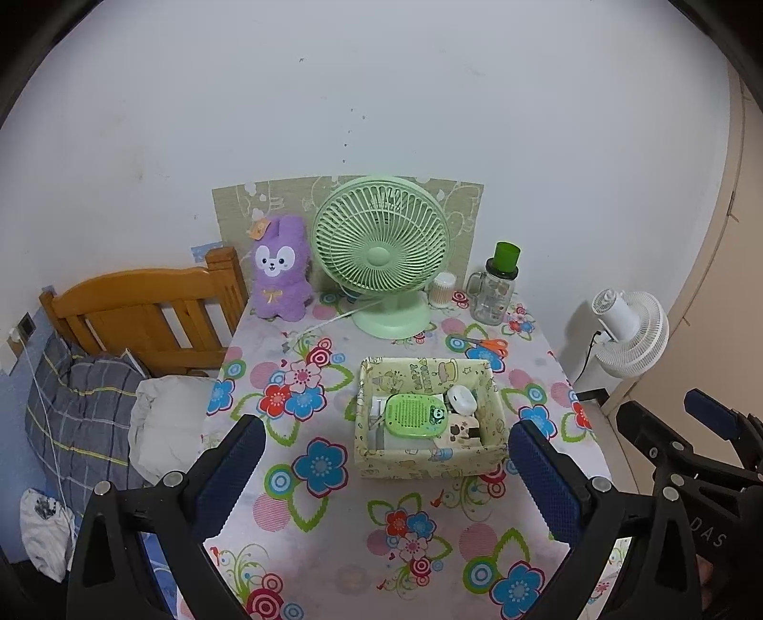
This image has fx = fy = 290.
Which is the smaller physical object here, the patterned storage box near (428, 457) or the green oval gadget?
Options: the patterned storage box | the green oval gadget
the green oval gadget
If the flower-print cloth near (334, 520) is your reference, is the green oval gadget up or down in this image?
Options: up | down
up
Moving the flower-print cloth near (334, 520) toward the round white case near (460, 400): is that a move to the left or to the right in this view?
Options: right | left
right
vertically in the picture, does the flower-print cloth near (334, 520) go down or up to reach the round white case near (460, 400)?
Options: down | up
up
